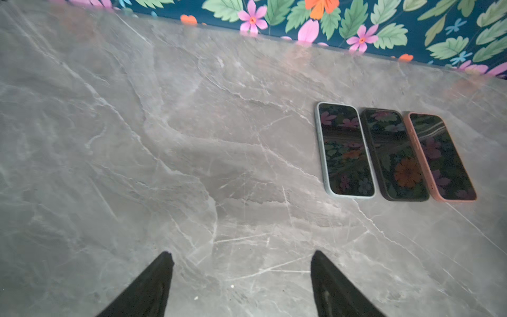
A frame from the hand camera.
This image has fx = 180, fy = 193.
If this picture were projected onto a translucent screen, which side would the pink-cased phone seen at (411,130) be on for someone watching from behind it: right or left? -> left
Suppose a hand presses on the camera-view right side of the dark-cased phone seen at (398,173) and shoves it sideways; will the dark-cased phone seen at (398,173) go away from the gripper or toward the gripper? -> toward the gripper
If the camera were level and pointing due south, would the black phone case seen at (375,161) be toward the west or east? -> west
